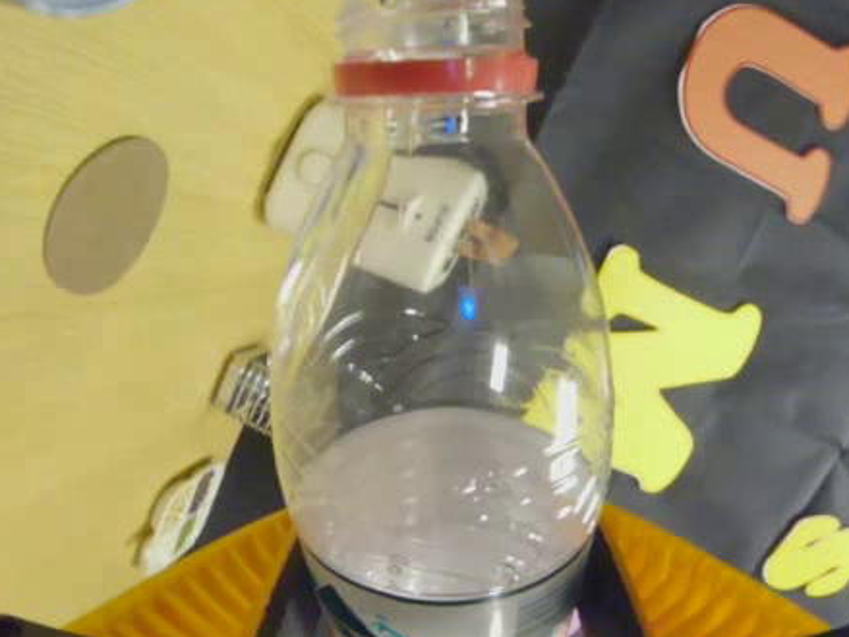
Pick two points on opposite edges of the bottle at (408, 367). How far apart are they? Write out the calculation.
Physical size ≈ 5.6 cm
Edge pixels: (271, 371), (607, 363)
Size in pixels = sqrt((607 - 271)^2 + (371 - 363)^2) = 336 px
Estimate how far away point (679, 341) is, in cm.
86.5
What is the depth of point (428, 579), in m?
0.098
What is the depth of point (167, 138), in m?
0.363
